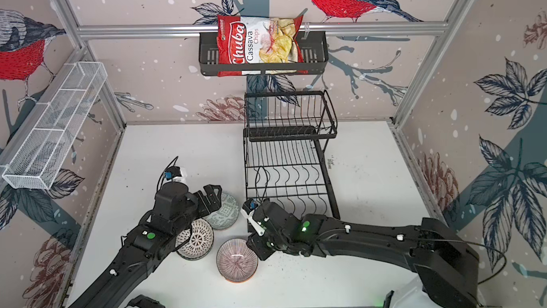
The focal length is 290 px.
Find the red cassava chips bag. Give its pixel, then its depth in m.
(241, 40), 0.883 m
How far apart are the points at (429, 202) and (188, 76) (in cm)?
98.8
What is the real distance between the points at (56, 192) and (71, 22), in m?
0.53
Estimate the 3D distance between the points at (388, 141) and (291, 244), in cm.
78.3
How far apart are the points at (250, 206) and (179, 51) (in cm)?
60.8
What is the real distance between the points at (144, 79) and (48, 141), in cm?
44.5
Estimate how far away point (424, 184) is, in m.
1.09
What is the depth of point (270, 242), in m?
0.71
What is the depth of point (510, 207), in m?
0.74
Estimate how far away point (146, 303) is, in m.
0.67
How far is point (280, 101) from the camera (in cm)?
121.8
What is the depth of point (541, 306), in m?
0.68
